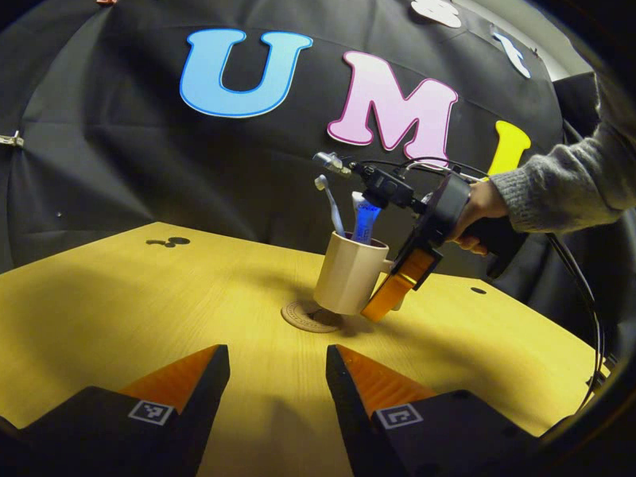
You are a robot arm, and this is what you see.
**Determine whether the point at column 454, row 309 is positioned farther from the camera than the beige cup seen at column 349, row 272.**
yes

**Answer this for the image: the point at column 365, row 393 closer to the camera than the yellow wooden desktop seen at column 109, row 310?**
yes

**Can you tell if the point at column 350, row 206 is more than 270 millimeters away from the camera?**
yes

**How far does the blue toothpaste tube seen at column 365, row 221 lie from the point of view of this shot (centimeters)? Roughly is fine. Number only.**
33

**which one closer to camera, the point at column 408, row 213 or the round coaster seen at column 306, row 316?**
round coaster seen at column 306, row 316

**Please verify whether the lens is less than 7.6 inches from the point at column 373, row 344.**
no

